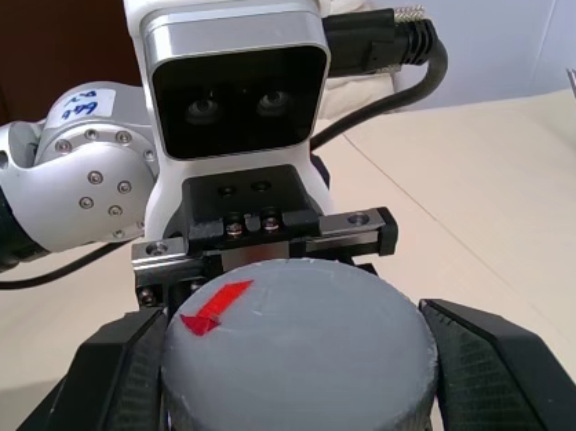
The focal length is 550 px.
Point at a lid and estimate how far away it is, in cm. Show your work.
Location: (299, 365)
Opposite edges: (163, 373), (434, 373)
Size in pixels = 434 - 163 = 271 px
Physical size ~ 4.5 cm
Depth = focal length * physical size / size in pixels = 550 * 4.5 / 271 = 9.1 cm
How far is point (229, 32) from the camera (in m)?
0.115
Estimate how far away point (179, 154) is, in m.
0.147
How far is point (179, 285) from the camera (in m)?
0.146
